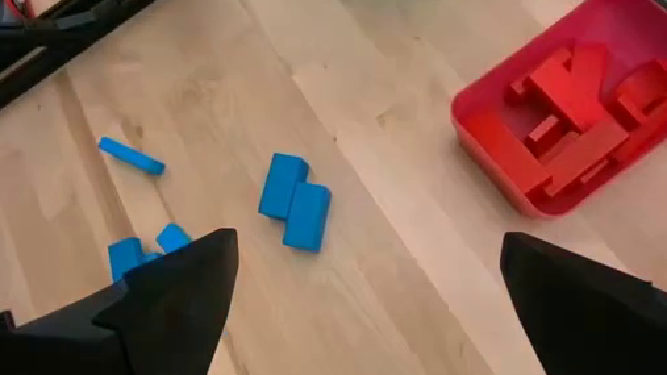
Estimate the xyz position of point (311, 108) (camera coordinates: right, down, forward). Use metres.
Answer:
(-0.024, -0.084, 0.451)

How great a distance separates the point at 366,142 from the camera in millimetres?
429

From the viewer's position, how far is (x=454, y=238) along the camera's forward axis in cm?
38.9

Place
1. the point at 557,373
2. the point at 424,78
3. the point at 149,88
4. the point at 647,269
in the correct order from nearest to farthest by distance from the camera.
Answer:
the point at 557,373, the point at 647,269, the point at 424,78, the point at 149,88

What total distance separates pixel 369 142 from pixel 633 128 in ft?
0.74

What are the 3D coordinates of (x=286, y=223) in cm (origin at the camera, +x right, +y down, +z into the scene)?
(-4.7, 3.5, 42.7)

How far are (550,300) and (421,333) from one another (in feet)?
1.01

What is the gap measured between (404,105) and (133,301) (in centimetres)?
39.1

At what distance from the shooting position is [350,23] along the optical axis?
466 mm

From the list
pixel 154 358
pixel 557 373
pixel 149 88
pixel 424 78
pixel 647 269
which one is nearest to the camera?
pixel 154 358

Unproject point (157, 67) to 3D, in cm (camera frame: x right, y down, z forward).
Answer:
(-21.4, -14.5, 51.0)

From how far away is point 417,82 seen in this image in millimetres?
432

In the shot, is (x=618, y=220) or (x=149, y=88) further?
(x=149, y=88)

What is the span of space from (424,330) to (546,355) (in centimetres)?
30.2

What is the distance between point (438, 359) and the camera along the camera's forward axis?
1.211 ft

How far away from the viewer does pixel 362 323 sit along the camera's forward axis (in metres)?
0.39

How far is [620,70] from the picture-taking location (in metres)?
0.38

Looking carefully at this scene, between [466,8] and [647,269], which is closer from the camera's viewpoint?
[647,269]

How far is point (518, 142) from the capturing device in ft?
1.14

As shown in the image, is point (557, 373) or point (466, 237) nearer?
point (557, 373)

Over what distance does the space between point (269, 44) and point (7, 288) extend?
0.41m

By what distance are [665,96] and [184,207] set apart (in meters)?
0.46

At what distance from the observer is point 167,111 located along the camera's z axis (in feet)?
1.61
